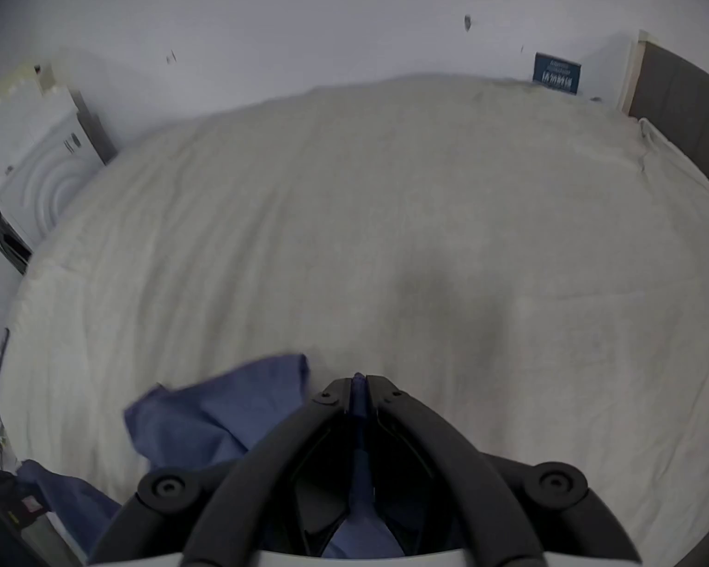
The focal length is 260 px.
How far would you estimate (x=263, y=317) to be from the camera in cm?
22.4

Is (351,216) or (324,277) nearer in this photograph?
(324,277)

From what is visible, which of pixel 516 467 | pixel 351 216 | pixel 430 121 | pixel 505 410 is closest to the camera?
pixel 516 467

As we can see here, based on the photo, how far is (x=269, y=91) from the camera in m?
0.673

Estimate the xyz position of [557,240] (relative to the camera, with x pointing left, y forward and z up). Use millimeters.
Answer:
(-208, 214, 40)

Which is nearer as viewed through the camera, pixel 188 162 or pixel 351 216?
pixel 351 216

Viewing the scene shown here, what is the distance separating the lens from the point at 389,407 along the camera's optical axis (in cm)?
8.0

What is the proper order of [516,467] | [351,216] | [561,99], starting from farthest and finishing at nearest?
[561,99] → [351,216] → [516,467]

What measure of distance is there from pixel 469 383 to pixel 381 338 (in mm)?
75

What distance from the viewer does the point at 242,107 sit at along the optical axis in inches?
27.87

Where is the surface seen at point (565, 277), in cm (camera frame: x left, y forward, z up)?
(-19.6, 19.4, 0.2)

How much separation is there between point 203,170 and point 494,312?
1.667 ft

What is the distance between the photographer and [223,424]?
0.158m

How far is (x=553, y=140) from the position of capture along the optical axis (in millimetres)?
310

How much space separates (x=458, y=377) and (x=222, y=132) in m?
0.691

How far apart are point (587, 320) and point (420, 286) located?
0.158m

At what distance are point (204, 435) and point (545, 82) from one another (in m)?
1.064

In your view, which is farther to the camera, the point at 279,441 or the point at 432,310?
the point at 432,310

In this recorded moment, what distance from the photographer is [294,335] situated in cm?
21.1

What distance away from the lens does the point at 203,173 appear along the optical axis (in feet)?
1.314

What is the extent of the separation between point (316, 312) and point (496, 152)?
323 mm

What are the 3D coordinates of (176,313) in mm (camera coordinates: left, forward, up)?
(190, 240, -34)

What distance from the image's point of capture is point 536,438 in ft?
0.454
